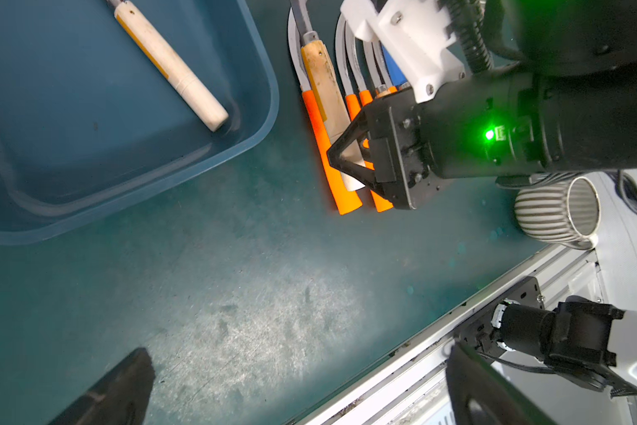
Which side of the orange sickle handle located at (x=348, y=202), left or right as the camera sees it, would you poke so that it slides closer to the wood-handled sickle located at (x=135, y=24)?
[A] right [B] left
[A]
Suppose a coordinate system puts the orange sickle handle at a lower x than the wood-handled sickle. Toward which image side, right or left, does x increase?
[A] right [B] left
[B]
